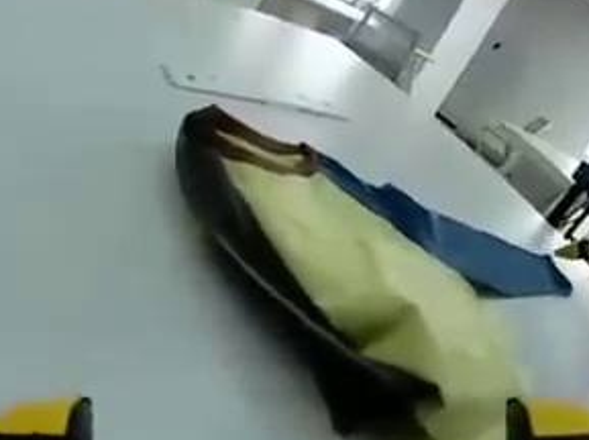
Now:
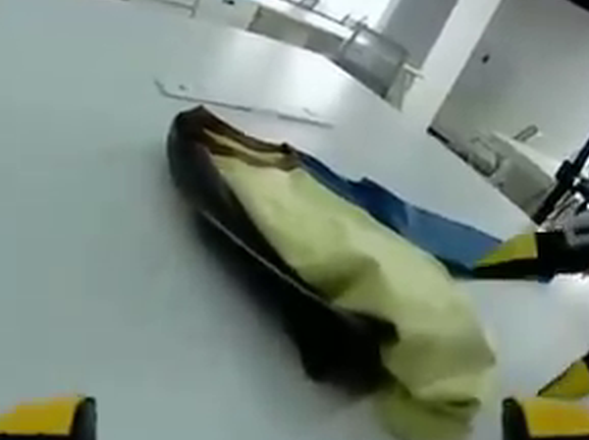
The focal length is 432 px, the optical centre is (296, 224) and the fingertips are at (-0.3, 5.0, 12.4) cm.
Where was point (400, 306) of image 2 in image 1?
[440, 360]
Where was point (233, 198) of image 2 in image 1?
[250, 218]
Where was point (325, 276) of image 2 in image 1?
[356, 319]
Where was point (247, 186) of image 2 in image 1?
[265, 200]
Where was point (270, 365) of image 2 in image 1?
[292, 410]
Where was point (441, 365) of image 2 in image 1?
[479, 421]
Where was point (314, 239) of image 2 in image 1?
[344, 272]
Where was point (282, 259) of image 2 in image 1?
[307, 296]
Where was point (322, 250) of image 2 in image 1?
[353, 287]
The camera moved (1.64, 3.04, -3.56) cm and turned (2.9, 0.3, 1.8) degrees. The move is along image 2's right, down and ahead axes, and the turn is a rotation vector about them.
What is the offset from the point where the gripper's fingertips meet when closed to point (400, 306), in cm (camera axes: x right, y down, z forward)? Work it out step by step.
Match in image 1: (440, 360)
Lens distortion: too large to triangulate
Estimated depth ≈ 23.5 cm
Right of the camera ≈ 5.9 cm
Down from the camera ≈ 4.6 cm
Offset = (right, down, depth) − fingertips = (5.9, 4.6, 23.5) − (-0.3, 5.0, 12.4) = (6.2, -0.4, 11.1) cm
Is that point where the fingertips would close? no
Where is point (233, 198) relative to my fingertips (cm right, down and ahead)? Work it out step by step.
Match in image 1: (250, 218)
Lens distortion: small
Corrected for the turn = (250, 218) rotated by (-2.9, -0.3, -1.8) degrees = (248, 241)
Shift in y = 241 − 198 = 43 px
Pixels from centre = 241 − 224 = 17 px
Depth = (focal length × move down − pixels from centre × move ahead) / shift = (432 × 3.04 − 17 × (-3.56)) / 43 = (1313.28 − (-60.52)) / 43 = 1373.8 / 43 = 31.9 cm
Right of the camera = (x − centre x) × depth / focal length = (233 − 296) × 31.9 / 432 = -4.7 cm
Down from the camera = (y − centre y) × depth / focal length = (198 − 224) × 31.9 / 432 = -1.9 cm
Offset = (right, down, depth) − fingertips = (-4.7, -1.9, 31.9) − (-0.3, 5.0, 12.4) = (-4.4, -6.9, 19.5) cm
Is that point where the fingertips would close? no
